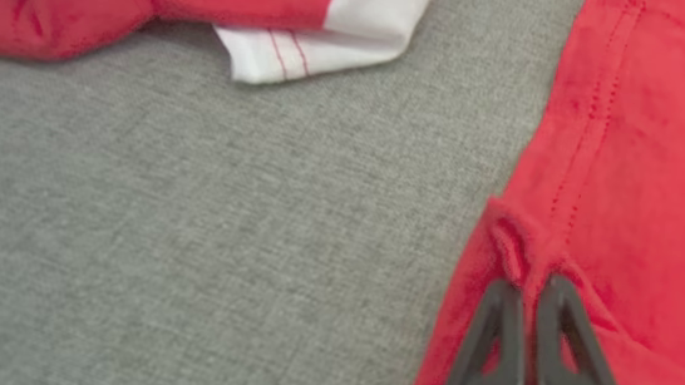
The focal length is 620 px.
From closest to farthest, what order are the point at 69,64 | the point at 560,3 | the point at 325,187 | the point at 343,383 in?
the point at 343,383 → the point at 325,187 → the point at 69,64 → the point at 560,3

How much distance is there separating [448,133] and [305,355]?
0.217ft

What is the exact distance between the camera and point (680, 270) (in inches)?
4.80

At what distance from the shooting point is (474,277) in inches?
4.59

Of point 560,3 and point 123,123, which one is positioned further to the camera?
point 560,3

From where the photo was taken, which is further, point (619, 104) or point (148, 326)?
point (619, 104)

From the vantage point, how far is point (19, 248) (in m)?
0.13

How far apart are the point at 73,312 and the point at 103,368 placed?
1.3cm

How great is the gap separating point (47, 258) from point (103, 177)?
0.066ft

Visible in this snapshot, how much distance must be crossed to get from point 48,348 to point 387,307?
0.183ft

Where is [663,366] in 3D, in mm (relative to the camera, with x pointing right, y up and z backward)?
(61, -34, -107)

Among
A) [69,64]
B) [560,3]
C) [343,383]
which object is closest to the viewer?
[343,383]

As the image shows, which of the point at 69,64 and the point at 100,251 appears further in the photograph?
the point at 69,64

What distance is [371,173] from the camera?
140 millimetres

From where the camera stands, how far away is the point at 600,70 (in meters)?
0.16

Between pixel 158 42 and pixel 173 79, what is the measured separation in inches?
0.55

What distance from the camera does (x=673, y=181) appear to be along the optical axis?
0.14 meters

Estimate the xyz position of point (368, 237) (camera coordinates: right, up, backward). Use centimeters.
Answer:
(0.5, -0.9, -12.8)

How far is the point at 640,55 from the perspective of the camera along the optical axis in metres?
0.16

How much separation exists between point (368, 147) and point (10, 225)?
69 millimetres

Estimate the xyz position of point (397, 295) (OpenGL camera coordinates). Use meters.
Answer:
(0.010, -0.020, -0.119)

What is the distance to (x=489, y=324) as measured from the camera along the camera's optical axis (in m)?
0.09

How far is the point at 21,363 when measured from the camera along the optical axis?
0.11 metres
